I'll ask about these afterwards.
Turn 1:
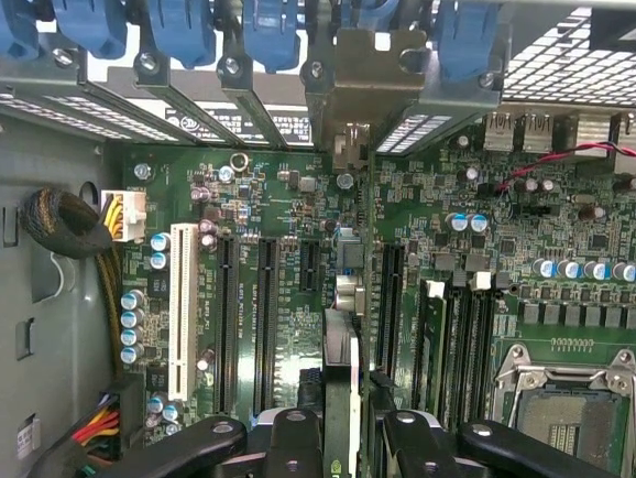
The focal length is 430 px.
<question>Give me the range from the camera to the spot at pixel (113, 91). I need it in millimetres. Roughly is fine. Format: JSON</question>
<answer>{"answer_mm": 118}</answer>
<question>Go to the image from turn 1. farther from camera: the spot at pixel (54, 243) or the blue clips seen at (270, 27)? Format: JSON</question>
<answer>{"answer": "spot at pixel (54, 243)"}</answer>
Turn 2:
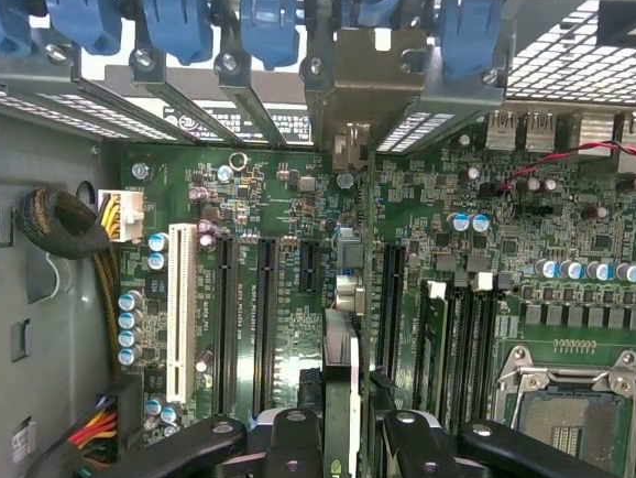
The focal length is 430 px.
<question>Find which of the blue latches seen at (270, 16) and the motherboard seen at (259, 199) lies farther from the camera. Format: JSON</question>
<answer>{"answer": "motherboard"}</answer>
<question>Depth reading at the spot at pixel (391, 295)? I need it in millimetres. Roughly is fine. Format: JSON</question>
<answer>{"answer_mm": 213}</answer>
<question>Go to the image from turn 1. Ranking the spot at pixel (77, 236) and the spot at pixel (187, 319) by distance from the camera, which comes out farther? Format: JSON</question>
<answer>{"answer": "spot at pixel (187, 319)"}</answer>
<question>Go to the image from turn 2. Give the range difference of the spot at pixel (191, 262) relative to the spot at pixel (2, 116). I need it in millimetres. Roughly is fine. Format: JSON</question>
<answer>{"answer_mm": 63}</answer>
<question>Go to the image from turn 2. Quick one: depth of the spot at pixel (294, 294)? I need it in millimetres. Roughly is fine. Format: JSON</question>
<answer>{"answer_mm": 215}</answer>
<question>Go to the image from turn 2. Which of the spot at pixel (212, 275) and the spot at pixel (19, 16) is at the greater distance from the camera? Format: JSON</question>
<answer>{"answer": "spot at pixel (212, 275)"}</answer>
